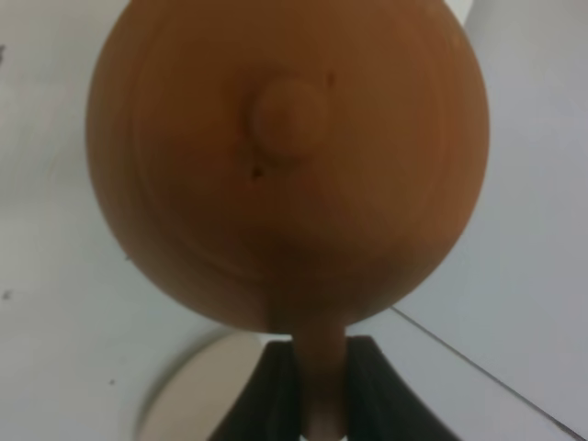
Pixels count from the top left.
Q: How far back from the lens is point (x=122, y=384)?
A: ~30.9 cm
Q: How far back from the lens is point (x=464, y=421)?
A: ~53.3 cm
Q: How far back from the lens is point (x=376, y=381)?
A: ~9.5 cm
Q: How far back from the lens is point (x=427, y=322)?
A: ~53.9 cm
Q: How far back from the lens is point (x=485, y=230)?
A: ~48.4 cm
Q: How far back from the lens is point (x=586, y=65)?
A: ~41.5 cm
